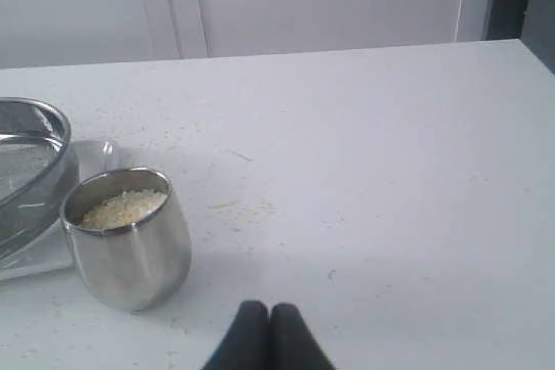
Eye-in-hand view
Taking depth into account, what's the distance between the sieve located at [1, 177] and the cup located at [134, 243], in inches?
10.3 inches

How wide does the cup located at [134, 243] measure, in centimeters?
7.1 centimeters

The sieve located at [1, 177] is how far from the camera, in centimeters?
48.5 centimeters

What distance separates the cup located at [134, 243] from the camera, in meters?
0.297 meters

